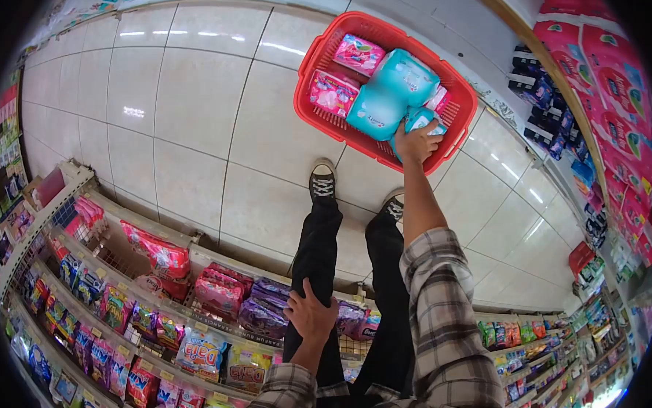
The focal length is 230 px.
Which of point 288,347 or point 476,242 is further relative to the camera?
point 476,242

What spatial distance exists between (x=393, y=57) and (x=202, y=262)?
1009mm

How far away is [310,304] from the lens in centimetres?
46.1

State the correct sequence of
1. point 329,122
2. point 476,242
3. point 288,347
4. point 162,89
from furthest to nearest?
point 476,242 → point 162,89 → point 329,122 → point 288,347

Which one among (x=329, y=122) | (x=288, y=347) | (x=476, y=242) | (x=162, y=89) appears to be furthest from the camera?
(x=476, y=242)

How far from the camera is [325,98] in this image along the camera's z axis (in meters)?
0.48

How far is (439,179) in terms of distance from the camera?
29.75 inches

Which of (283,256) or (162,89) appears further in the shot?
(283,256)

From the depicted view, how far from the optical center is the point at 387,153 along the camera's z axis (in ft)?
1.83

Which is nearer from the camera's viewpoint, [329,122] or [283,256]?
[329,122]

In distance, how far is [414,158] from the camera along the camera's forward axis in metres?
0.43

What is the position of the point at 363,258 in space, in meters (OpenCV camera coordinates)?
(0.173, 0.248, 1.010)

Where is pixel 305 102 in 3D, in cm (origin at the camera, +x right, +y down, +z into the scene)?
(-4.6, -22.9, 47.3)

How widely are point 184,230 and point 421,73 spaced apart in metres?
1.10

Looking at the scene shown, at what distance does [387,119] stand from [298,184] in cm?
43.6

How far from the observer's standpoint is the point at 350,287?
1.11 metres

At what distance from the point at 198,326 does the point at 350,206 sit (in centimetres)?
73.8

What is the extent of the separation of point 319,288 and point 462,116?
0.56 meters

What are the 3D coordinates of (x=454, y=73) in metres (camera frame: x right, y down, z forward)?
(0.286, -0.293, 0.381)

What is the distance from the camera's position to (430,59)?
38.2 cm

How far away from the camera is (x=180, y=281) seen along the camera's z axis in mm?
874

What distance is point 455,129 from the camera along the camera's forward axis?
0.47 m

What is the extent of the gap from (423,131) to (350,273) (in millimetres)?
789
